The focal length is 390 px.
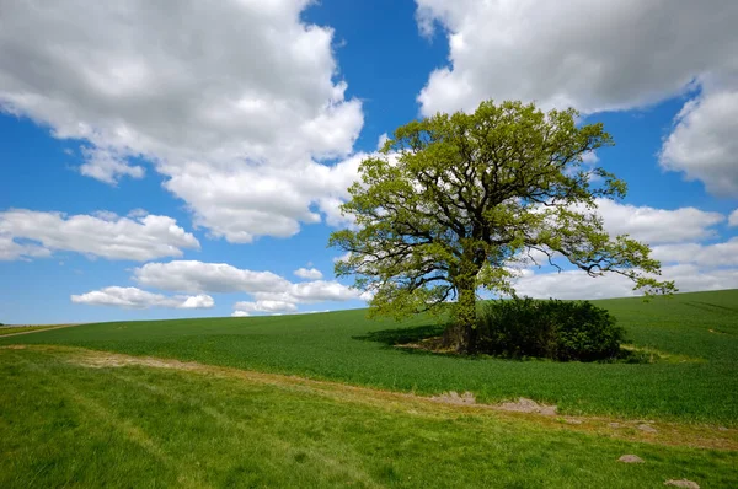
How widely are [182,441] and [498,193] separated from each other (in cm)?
2893

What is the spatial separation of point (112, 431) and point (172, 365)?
16.0m

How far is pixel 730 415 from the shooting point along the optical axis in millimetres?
13938

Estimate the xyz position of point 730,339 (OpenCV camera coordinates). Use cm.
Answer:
(3043, 804, 3306)

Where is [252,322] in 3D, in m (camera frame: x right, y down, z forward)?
(-20.63, 13.86, 69.62)

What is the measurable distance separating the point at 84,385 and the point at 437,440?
12514 millimetres

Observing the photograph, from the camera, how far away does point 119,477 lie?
716 centimetres

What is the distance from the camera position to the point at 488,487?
8.14 metres

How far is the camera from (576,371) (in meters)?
22.2

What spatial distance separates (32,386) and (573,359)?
32.8 m

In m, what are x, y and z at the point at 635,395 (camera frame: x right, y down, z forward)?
(11.27, 6.37, 16.59)

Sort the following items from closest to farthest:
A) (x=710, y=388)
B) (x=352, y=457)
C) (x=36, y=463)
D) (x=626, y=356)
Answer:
(x=36, y=463) → (x=352, y=457) → (x=710, y=388) → (x=626, y=356)

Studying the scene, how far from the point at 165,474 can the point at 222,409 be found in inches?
205

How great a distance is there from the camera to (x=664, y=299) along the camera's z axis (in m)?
78.5

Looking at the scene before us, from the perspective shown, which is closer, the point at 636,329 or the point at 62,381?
the point at 62,381

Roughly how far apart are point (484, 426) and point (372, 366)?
1123 centimetres

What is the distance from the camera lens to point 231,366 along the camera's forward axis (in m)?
24.6

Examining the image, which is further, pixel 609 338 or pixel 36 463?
pixel 609 338

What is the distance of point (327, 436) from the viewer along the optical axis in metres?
10.8

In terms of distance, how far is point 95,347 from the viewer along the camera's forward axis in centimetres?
3191

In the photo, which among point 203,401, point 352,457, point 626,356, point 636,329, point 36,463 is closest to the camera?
point 36,463

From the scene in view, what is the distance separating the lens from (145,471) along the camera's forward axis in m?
7.57

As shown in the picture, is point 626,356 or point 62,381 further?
point 626,356
